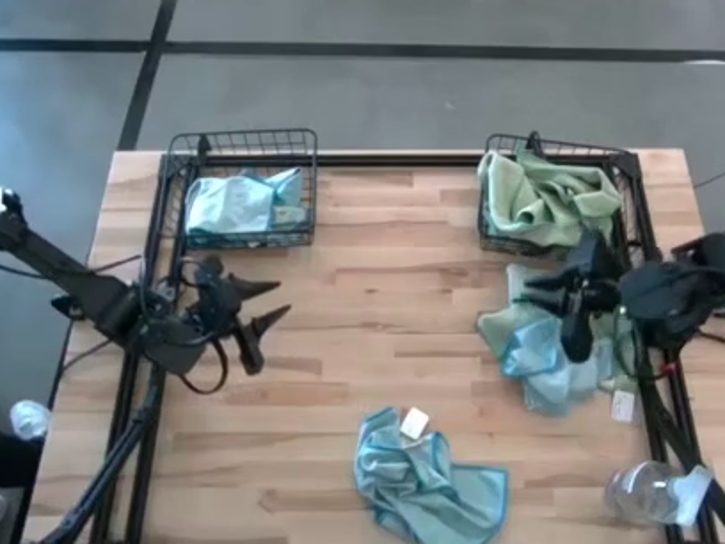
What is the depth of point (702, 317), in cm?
88.5
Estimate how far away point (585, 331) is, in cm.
66.8
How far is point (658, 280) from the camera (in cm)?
59.8
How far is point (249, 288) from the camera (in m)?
0.840
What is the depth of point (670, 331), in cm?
90.3
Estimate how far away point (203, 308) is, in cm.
77.4
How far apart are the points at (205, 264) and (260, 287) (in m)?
0.086
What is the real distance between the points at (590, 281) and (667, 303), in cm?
8.5
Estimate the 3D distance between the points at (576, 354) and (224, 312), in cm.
44.6
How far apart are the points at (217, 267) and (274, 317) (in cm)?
11.0
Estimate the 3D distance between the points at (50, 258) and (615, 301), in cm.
71.6
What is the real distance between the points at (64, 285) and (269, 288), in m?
0.273
